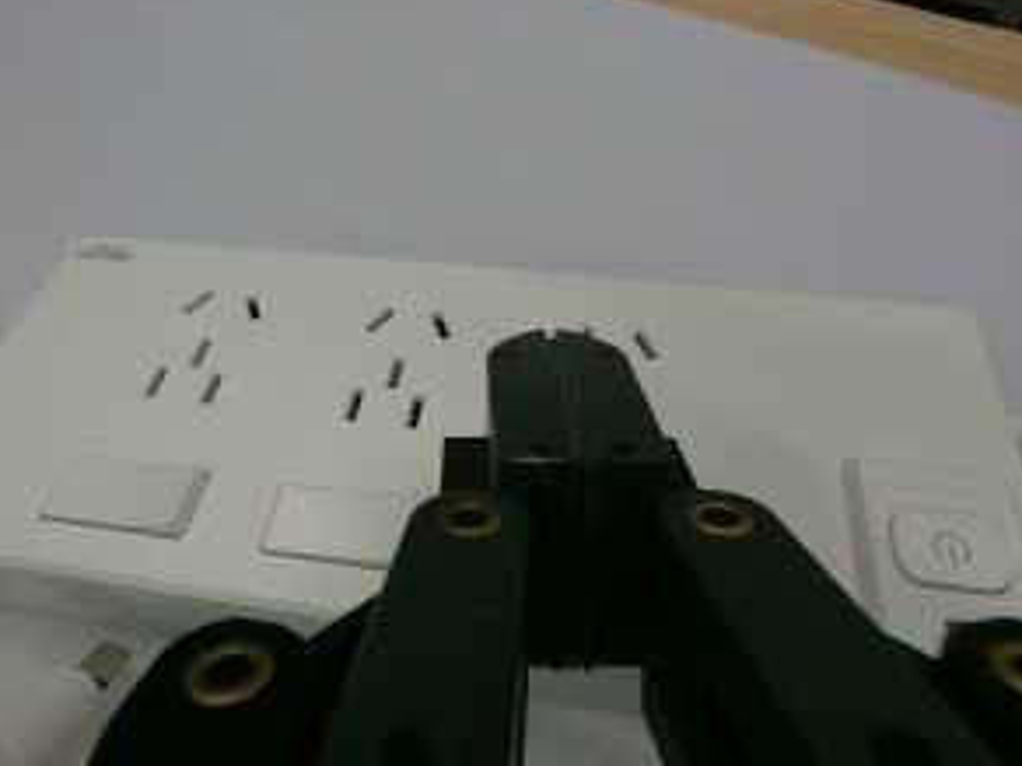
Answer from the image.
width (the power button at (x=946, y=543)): 1.7 centimetres
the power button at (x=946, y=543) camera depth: 12.6 centimetres
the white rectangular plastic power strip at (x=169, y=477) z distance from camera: 14.3 centimetres
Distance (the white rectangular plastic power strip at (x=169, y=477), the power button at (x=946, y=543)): 13.8 centimetres
